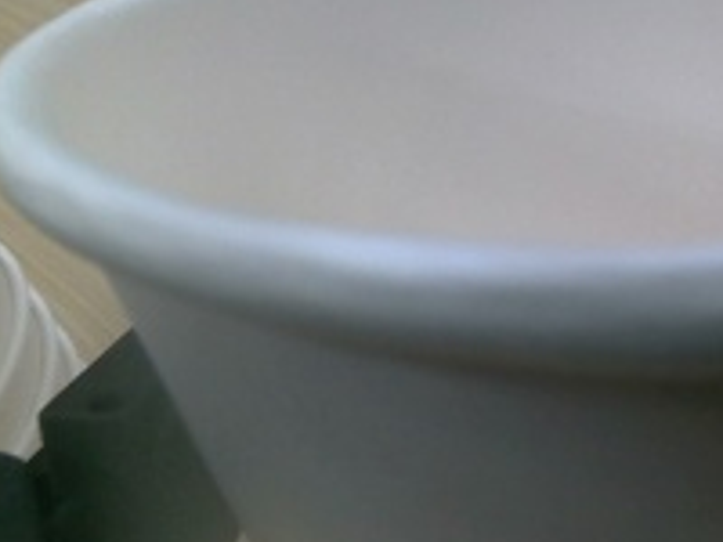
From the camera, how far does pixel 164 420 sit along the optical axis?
7.5 centimetres

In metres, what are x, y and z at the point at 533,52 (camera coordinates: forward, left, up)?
(0.117, -0.026, 0.033)

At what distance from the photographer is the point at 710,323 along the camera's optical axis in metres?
0.034

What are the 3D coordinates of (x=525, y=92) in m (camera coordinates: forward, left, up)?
(0.118, -0.025, 0.027)

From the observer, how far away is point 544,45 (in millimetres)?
117

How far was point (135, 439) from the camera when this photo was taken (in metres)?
0.073

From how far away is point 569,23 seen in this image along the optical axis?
11.6 centimetres

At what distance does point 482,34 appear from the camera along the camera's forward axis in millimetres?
115

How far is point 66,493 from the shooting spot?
7.3cm

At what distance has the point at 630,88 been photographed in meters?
0.115

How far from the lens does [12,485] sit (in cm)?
6.9

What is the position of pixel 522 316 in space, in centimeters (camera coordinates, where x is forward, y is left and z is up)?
(3.6, -0.7, -0.2)
